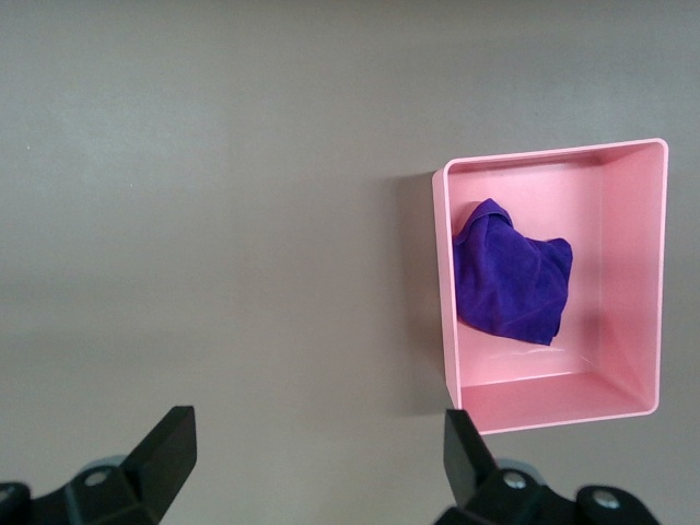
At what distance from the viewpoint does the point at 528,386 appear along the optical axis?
584 millimetres

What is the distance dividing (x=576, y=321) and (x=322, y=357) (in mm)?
358

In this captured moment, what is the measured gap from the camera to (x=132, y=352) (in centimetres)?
57.4

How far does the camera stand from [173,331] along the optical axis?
1.871 feet

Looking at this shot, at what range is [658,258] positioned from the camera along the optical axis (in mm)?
477

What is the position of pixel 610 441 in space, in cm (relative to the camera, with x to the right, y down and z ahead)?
(38.4, 26.3, 62.3)

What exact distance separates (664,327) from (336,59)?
1.899 ft

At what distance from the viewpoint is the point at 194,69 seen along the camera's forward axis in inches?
20.14

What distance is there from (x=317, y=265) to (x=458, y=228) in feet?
0.63

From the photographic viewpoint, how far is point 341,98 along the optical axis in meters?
0.52

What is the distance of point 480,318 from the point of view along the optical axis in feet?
1.83

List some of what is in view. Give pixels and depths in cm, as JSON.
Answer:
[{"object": "cloth", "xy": [513, 283], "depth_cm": 53.6}, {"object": "pink bin", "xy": [547, 410], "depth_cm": 52.6}]

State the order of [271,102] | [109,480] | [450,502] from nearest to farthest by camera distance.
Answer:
[109,480]
[271,102]
[450,502]

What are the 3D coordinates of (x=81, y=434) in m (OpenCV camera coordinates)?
(-0.384, 0.242, 0.594)

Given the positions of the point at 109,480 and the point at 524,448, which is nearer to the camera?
the point at 109,480

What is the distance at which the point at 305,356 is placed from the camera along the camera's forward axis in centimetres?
58.3

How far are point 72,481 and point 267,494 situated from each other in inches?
23.42

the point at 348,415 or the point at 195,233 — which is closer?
the point at 195,233
